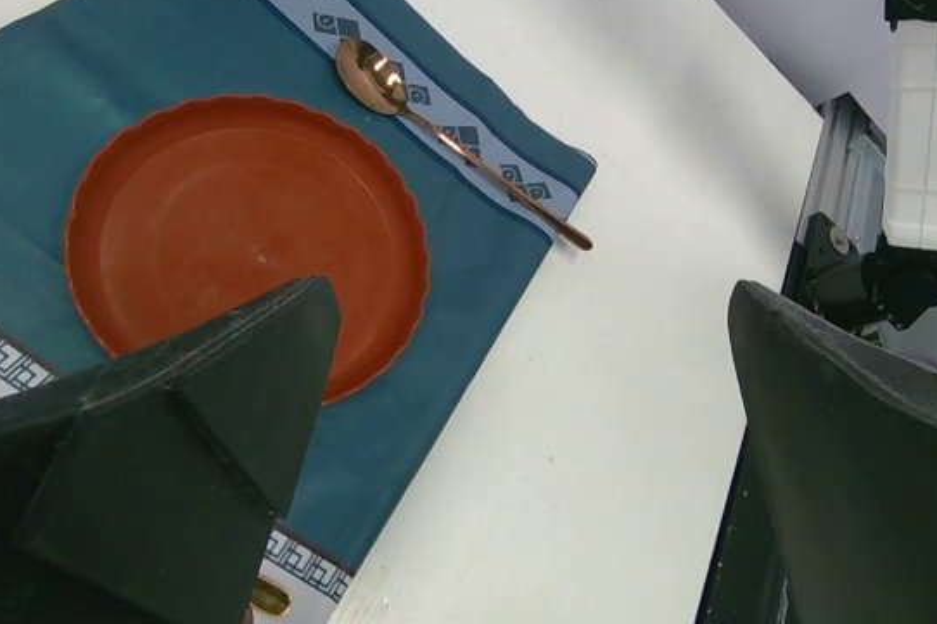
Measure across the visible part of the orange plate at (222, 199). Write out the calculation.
Physical span ≈ 17.7 cm
Edges: (74, 200), (425, 278)
Apparent span = √((425 - 74)² + (278 - 200)²) = 360 px
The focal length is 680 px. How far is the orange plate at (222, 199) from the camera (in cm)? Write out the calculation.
Distance from the camera = focal length × physical span / apparent span = 680 × 17.7 / 360 = 33.4 cm
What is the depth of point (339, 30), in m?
0.44
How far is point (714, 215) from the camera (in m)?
0.60
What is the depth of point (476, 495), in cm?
38.3
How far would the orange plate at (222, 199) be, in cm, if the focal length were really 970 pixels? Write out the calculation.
Distance from the camera = focal length × physical span / apparent span = 970 × 17.7 / 360 = 47.7 cm
